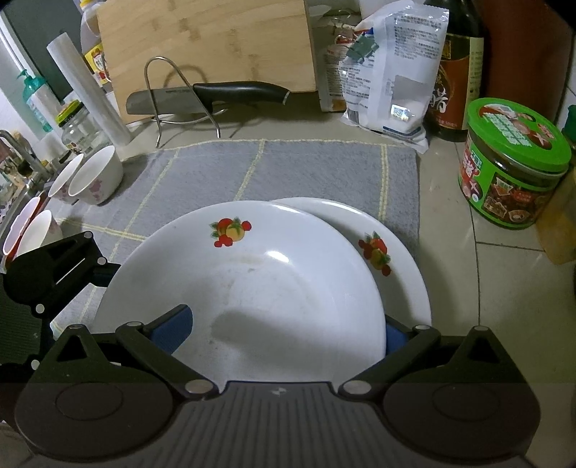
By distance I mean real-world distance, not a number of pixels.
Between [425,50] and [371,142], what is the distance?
0.123 metres

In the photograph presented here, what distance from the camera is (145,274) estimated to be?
166 mm

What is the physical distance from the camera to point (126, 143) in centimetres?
46.5

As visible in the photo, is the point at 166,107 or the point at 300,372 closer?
the point at 300,372

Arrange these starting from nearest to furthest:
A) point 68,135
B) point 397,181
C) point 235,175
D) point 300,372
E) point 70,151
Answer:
point 300,372 < point 397,181 < point 235,175 < point 68,135 < point 70,151

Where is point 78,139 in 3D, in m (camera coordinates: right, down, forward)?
(-0.451, -0.238, 0.438)

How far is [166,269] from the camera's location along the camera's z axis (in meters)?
0.175

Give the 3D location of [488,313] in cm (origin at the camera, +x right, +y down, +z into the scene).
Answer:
(15.1, 4.9, 14.5)

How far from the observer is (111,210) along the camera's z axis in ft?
1.116

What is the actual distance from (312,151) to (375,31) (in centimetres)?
15.1

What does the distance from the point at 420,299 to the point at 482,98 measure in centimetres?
19.6

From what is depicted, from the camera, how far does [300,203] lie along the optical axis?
0.184m

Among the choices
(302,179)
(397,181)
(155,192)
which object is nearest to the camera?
(397,181)

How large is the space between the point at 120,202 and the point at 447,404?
41.9 centimetres

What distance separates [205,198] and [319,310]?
19.6 centimetres

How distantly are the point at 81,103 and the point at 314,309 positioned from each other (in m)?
0.648

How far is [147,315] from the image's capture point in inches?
6.21

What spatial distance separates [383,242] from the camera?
0.498 feet

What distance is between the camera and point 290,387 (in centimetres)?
5.6

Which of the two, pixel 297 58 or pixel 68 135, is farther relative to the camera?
pixel 68 135

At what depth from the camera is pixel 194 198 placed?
0.289 metres

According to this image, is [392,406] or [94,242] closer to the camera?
[392,406]

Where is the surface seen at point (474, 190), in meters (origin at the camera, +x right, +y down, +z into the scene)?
(0.165, -0.047, 0.179)
